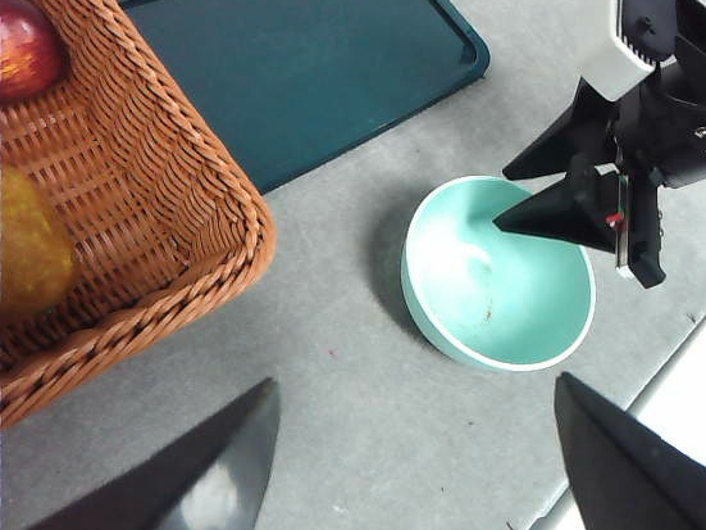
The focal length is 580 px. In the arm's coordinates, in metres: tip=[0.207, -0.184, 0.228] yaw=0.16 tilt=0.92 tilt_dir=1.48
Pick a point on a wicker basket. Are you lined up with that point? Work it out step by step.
Wicker basket: at (141, 175)
Going straight down, the gripper lands at: (296, 509)
Gap right in the image ~ -0.104 m
Gap up in the image ~ 0.161 m
Image right, in the arm's axes = (cos(yaw), sin(yaw)) = (cos(0.16), sin(0.16)) = (0.987, 0.159)
Image up, in the arm's axes = (-sin(yaw), cos(yaw)) = (-0.159, 0.987)
Move = gap right * image right + gap up * image up = -0.104 * (0.987, 0.159) + 0.161 * (-0.159, 0.987) = (-0.128, 0.142) m
New position = tip + move = (0.207, -0.184) + (-0.128, 0.142) = (0.079, -0.042) m
Length of the move = sqrt((-0.128)**2 + 0.142**2) = 0.191 m
Lined up (within 0.02 m)? 0.191 >= 0.02, so no
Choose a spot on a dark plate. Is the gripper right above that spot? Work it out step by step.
Dark plate: at (295, 59)
Going straight down, the gripper lands at: (296, 509)
Gap right in the image ~ -0.032 m
Gap up in the image ~ 0.286 m
Image right, in the arm's axes = (cos(yaw), sin(yaw)) = (cos(0.16), sin(0.16)) = (0.987, 0.159)
Image up, in the arm's axes = (-sin(yaw), cos(yaw)) = (-0.159, 0.987)
Move = gap right * image right + gap up * image up = -0.032 * (0.987, 0.159) + 0.286 * (-0.159, 0.987) = (-0.077, 0.277) m
New position = tip + move = (0.207, -0.184) + (-0.077, 0.277) = (0.130, 0.093) m
Length of the move = sqrt((-0.077)**2 + 0.277**2) = 0.288 m
Lined up (within 0.02 m)? 0.288 >= 0.02, so no
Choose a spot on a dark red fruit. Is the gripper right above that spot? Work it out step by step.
Dark red fruit: at (27, 54)
Going straight down, the gripper lands at: (296, 509)
Gap right in the image ~ -0.158 m
Gap up in the image ~ 0.192 m
Image right, in the arm's axes = (cos(yaw), sin(yaw)) = (cos(0.16), sin(0.16)) = (0.987, 0.159)
Image up, in the arm's axes = (-sin(yaw), cos(yaw)) = (-0.159, 0.987)
Move = gap right * image right + gap up * image up = -0.158 * (0.987, 0.159) + 0.192 * (-0.159, 0.987) = (-0.186, 0.164) m
New position = tip + move = (0.207, -0.184) + (-0.186, 0.164) = (0.021, -0.020) m
Length of the move = sqrt((-0.186)**2 + 0.164**2) = 0.248 m
Lined up (within 0.02 m)? 0.248 >= 0.02, so no
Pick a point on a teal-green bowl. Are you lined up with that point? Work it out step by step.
Teal-green bowl: at (501, 289)
Going straight down, the gripper lands at: (296, 509)
Gap right in the image ~ 0.124 m
Gap up in the image ~ 0.140 m
Image right, in the arm's axes = (cos(yaw), sin(yaw)) = (cos(0.16), sin(0.16)) = (0.987, 0.159)
Image up, in the arm's axes = (-sin(yaw), cos(yaw)) = (-0.159, 0.987)
Move = gap right * image right + gap up * image up = 0.124 * (0.987, 0.159) + 0.140 * (-0.159, 0.987) = (0.100, 0.158) m
New position = tip + move = (0.207, -0.184) + (0.100, 0.158) = (0.307, -0.026) m
Length of the move = sqrt(0.100**2 + 0.158**2) = 0.187 m
Lined up (within 0.02 m)? 0.187 >= 0.02, so no
